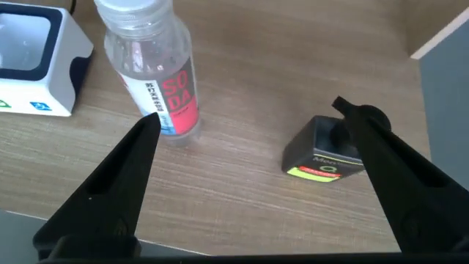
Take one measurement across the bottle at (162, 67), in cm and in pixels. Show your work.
Physical span ~ 5.3 cm
Opposite edges: (121, 76), (192, 61)
Span in the image = sqrt((192 - 121)**2 + (76 - 61)**2) = 73 px
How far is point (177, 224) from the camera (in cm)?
27.0
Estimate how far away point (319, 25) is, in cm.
40.3
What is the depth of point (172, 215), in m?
0.273
